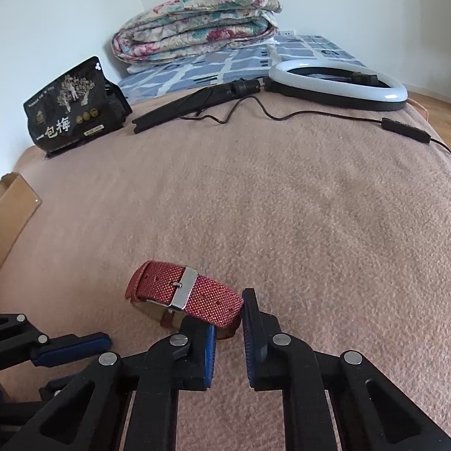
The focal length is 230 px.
Prompt: If the black bag at (78, 108) were knocked straight sideways toward the closer of the photo's left and right edges, which edge would it head for, left or right?
Response: left

Prompt: Say the black bag at (78, 108) is blown leftward. Does it drift toward the edge or the middle of the image?
Response: the edge

